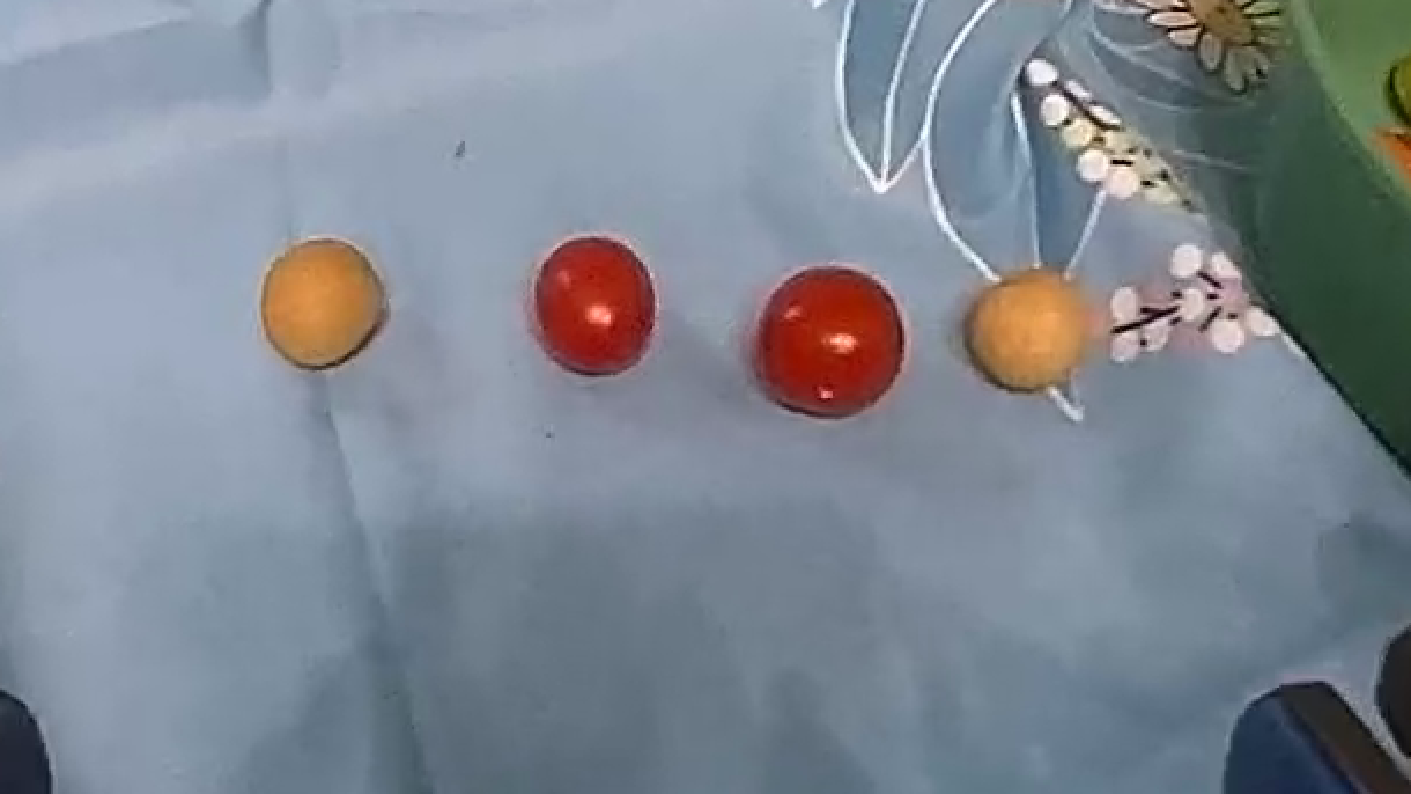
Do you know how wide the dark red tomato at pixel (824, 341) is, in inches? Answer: Maybe 1.2 in.
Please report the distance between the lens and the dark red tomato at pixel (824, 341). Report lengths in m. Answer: About 0.288 m from the camera.
